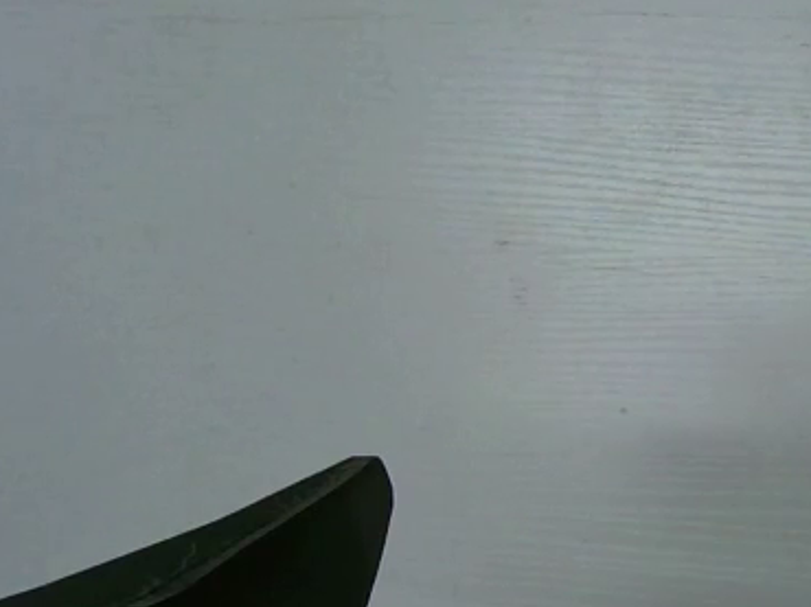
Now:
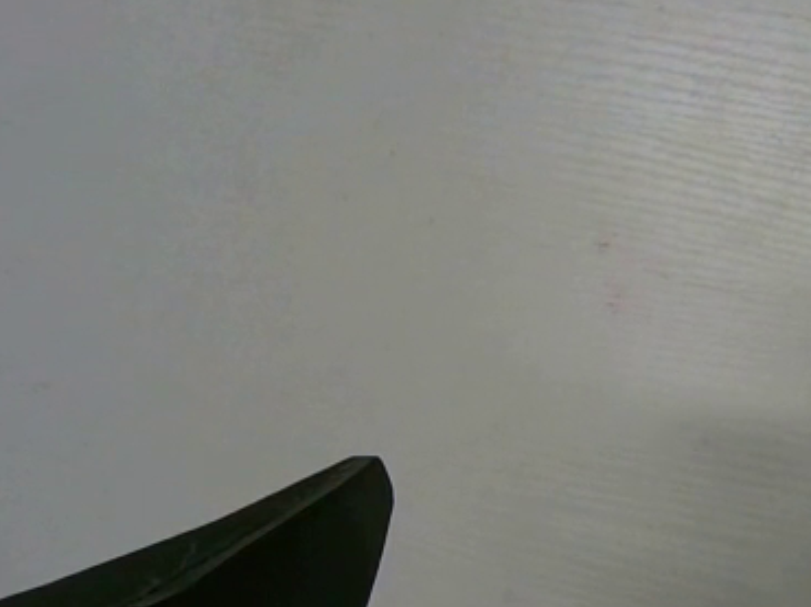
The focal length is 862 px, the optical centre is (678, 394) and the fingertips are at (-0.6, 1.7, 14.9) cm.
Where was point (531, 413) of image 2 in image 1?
[457, 416]
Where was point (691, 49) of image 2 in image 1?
[560, 53]
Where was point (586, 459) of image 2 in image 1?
[517, 458]
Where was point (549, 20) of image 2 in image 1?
[424, 44]
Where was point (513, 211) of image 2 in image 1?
[414, 222]
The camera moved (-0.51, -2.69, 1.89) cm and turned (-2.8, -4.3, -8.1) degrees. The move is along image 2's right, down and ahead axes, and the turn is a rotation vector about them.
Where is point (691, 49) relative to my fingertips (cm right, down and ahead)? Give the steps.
Same point in image 1: (560, 53)
Lens distortion: small
Corrected for the turn = (560, 53) rotated by (2.8, 4.3, 8.1) degrees = (676, -4)
Parallax in y = -4 - 49 = -53 px
Pixels from centre = -4 - 394 = -398 px
Depth = (focal length × move down - pixels from centre × move ahead) / parallax = (862 × (-2.69) - (-398) × 1.89) / (-53) = (-2318.78 - (-752.22)) / (-53) = -1566.56 / (-53) = 29.6 cm
Right of the camera = (x - centre x) × depth / focal length = (691 - 678) × 29.6 / 862 = 0.4 cm
Down from the camera = (y - centre y) × depth / focal length = (49 - 394) × 29.6 / 862 = -11.8 cm
Offset = (right, down, depth) - fingertips = (0.4, -11.8, 29.6) - (-0.6, 1.7, 14.9) = (1.0, -13.5, 14.7) cm
Between the fingers? no
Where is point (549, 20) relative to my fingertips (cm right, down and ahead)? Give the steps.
Same point in image 1: (424, 44)
Lens distortion: small
Corrected for the turn = (424, 44) rotated by (2.8, 4.3, 8.1) degrees = (543, -28)
Parallax in y = -28 - 20 = -48 px
Pixels from centre = -28 - 394 = -422 px
Depth = (focal length × move down - pixels from centre × move ahead) / parallax = (862 × (-2.69) - (-422) × 1.89) / (-48) = (-2318.78 - (-797.58)) / (-48) = -1521.2 / (-48) = 31.7 cm
Right of the camera ≈ -4.8 cm
Down from the camera ≈ -13.9 cm
Offset = (right, down, depth) - fingertips = (-4.8, -13.9, 31.7) - (-0.6, 1.7, 14.9) = (-4.2, -15.6, 16.8) cm
Between the fingers? no
